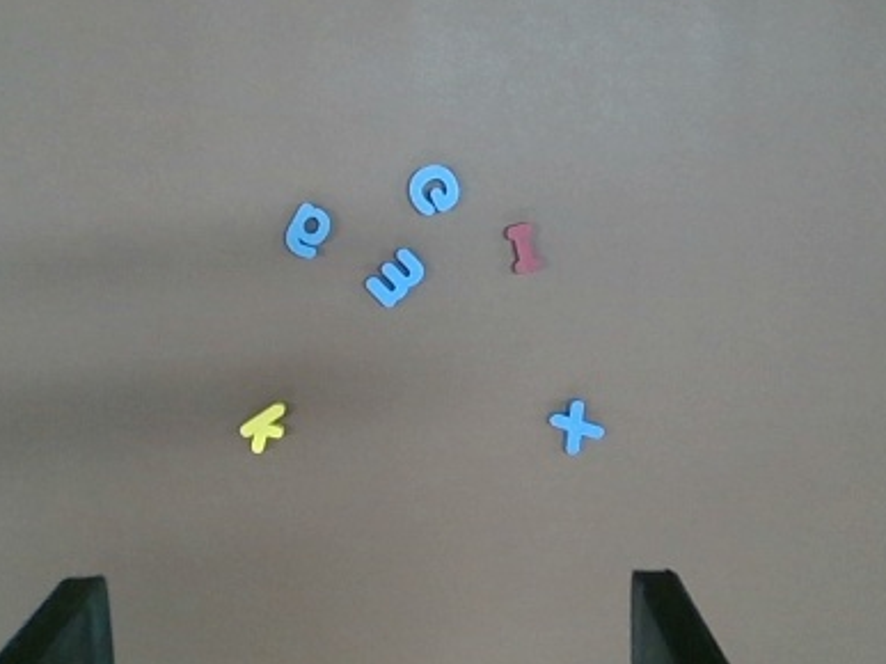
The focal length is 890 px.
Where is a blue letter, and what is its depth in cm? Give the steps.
Pixel: (392, 285)
Edge pixels: (376, 298), (416, 257)
Size in the image = √((416 − 376)² + (298 − 257)²) = 57 px
True size ≈ 3.7 cm
Distance from the camera = focal length × true size ÷ size in the image = 890 × 3.7 ÷ 57 = 57.8 cm
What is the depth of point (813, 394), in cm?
60.4
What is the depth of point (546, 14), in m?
0.562
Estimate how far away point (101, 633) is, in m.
0.146
